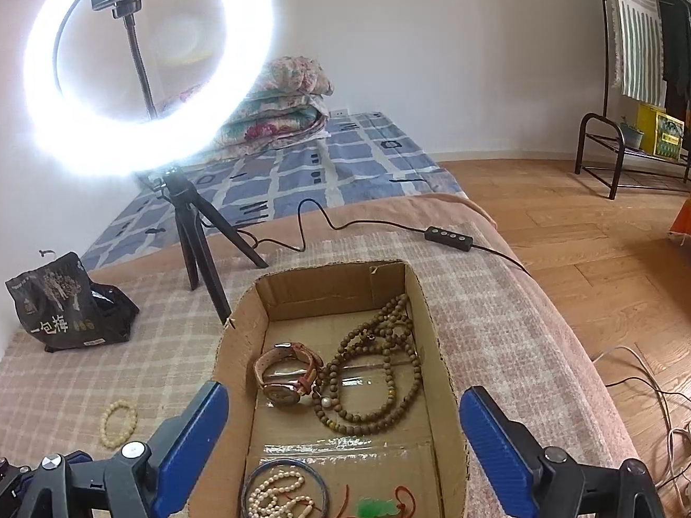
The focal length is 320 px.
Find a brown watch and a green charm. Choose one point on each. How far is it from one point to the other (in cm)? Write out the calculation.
Brown watch: at (278, 393), depth ≈ 26.8 cm
Green charm: at (369, 509), depth ≈ 19.3 cm
Gap across the image ≈ 10.0 cm
Depth gap = 26.8 - 19.3 = 7.5 cm
Straight-line distance = √(gap across the image² + depth gap²) = √(10.0² + 7.5²) = 12.5 cm
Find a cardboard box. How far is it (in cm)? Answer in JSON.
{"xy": [313, 306], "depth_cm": 35.0}
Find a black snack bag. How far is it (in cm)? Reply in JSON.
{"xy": [66, 310], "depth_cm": 34.7}
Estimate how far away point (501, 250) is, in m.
0.419
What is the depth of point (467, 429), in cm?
10.2
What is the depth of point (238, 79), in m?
0.237
